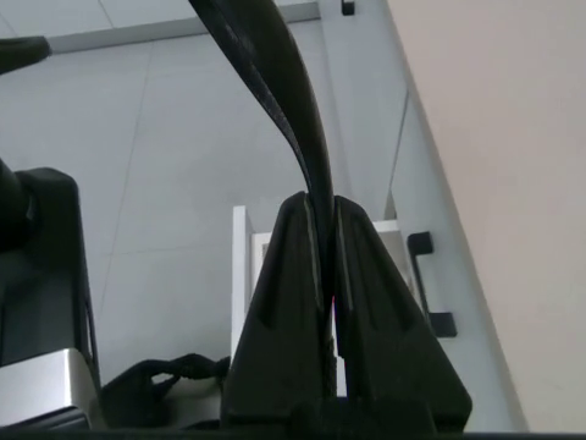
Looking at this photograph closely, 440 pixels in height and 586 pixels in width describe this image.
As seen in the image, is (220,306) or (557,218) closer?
(557,218)

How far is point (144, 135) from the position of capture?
56.09 inches

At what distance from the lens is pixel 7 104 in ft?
5.43

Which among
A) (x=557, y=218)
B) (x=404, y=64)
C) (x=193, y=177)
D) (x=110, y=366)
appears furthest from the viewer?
(x=193, y=177)

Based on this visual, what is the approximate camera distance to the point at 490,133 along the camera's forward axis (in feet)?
0.97

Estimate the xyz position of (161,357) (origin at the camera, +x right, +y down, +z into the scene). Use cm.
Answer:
(-33.8, 35.4, 101.9)

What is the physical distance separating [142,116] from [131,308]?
0.75 meters

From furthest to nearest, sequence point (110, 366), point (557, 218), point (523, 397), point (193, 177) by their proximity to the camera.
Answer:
1. point (193, 177)
2. point (110, 366)
3. point (557, 218)
4. point (523, 397)

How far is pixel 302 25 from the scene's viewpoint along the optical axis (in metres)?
1.52

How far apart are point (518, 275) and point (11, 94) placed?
2058mm

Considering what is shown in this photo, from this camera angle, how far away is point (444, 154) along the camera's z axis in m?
0.29

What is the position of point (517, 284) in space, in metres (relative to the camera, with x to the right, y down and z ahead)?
(0.134, 0.038, 0.236)

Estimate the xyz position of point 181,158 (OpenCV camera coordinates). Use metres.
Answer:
(-0.379, -0.211, 1.344)

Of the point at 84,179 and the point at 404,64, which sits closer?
the point at 404,64

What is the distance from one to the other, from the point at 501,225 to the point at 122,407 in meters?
0.71

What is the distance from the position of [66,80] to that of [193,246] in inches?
42.45

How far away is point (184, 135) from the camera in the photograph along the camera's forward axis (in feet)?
4.57

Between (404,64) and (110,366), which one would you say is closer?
(404,64)

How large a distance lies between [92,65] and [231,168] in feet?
3.05

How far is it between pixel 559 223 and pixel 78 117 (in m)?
1.68

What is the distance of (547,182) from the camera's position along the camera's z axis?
0.893 feet

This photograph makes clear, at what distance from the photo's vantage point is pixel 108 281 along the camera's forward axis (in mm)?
1157

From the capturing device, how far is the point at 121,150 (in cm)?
140.6
